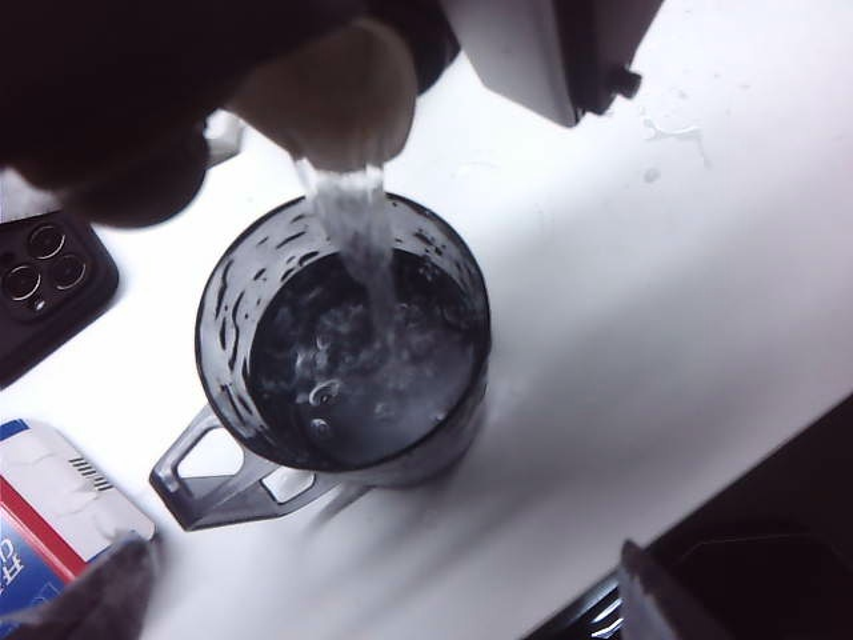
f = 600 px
To be in line with the black phone, the fingertips should slide 6 inches to the left.
